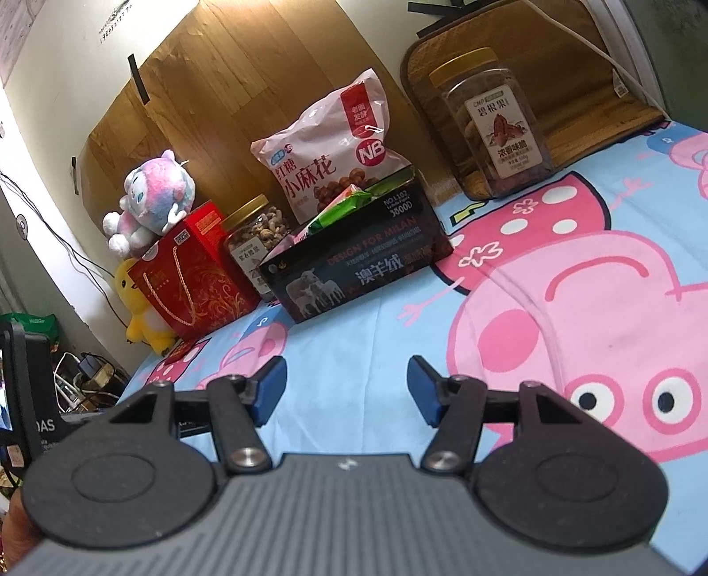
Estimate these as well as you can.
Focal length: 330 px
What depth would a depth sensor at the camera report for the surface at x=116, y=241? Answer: approx. 20.2 in
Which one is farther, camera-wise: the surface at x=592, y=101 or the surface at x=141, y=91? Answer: the surface at x=141, y=91
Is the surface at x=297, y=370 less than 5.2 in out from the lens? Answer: no
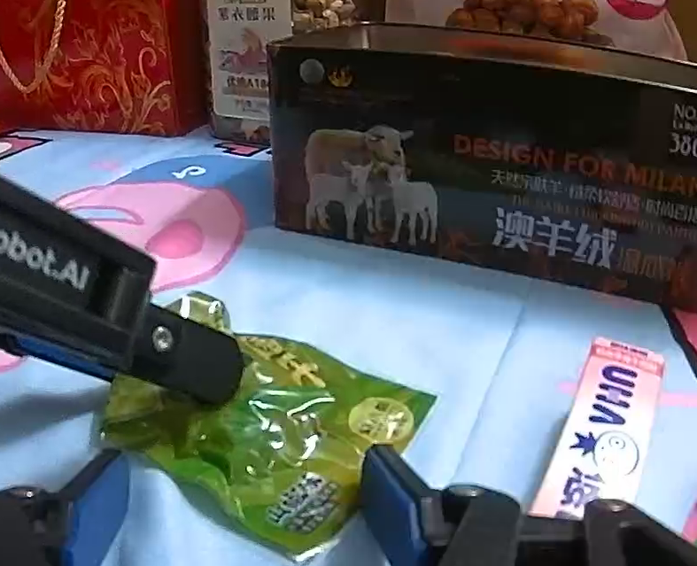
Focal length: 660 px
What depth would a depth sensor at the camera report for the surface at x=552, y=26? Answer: approx. 14.2 in
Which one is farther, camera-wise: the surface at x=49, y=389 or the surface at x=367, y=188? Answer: the surface at x=367, y=188
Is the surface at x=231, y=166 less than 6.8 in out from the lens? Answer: no
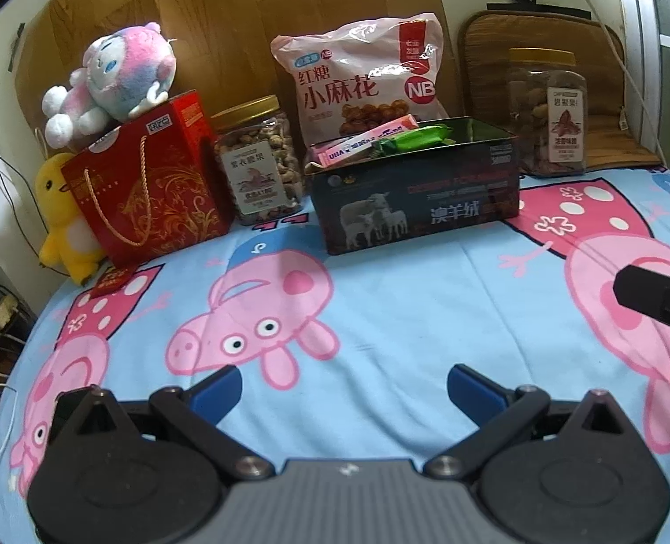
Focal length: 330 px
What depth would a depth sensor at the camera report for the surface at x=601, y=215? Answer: approx. 10.3 in
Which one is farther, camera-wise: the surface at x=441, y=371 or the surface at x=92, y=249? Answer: the surface at x=92, y=249
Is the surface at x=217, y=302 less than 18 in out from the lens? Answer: yes
